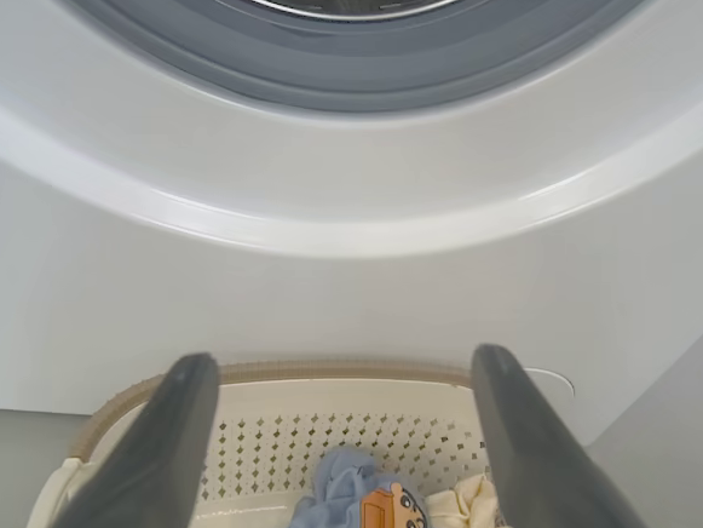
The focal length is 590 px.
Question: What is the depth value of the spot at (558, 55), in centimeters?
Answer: Approx. 27.8 centimeters.

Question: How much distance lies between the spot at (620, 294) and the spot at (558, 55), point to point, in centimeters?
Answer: Approx. 16.1 centimeters.

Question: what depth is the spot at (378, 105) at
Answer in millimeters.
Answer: Approx. 294 millimeters.

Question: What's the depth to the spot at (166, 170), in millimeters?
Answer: Approx. 311 millimeters.

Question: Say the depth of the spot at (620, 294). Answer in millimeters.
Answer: Approx. 364 millimeters.

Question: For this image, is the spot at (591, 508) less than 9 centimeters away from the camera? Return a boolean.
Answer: True

